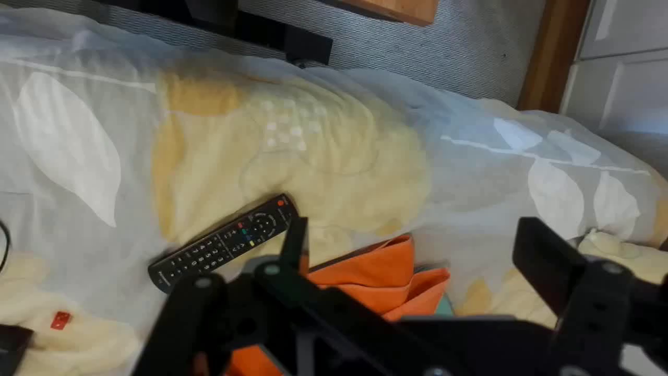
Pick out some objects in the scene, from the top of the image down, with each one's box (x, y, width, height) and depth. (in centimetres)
1. white door: [580, 0, 88, 59], 117.4 cm
2. wooden furniture: [517, 0, 73, 113], 135.1 cm
3. white door: [560, 50, 108, 84], 109.9 cm
4. black remote control: [148, 194, 150, 99], 52.1 cm
5. orange cloth: [227, 235, 222, 141], 59.8 cm
6. small red object: [51, 311, 20, 19], 50.3 cm
7. black plastic object: [0, 324, 33, 52], 48.5 cm

